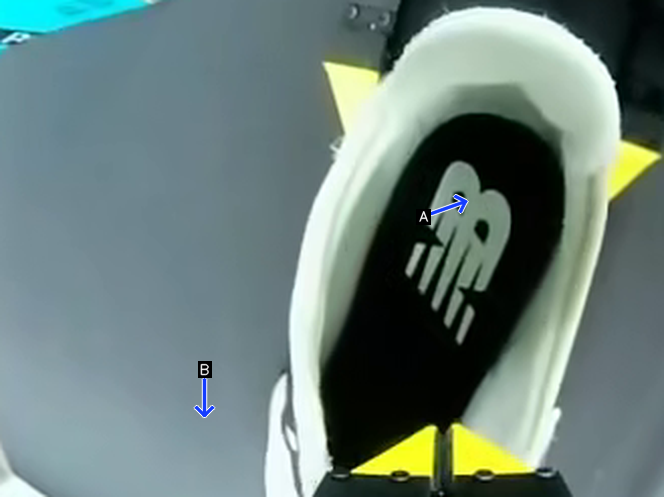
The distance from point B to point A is 19.9 cm.
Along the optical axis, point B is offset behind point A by 10.2 cm.
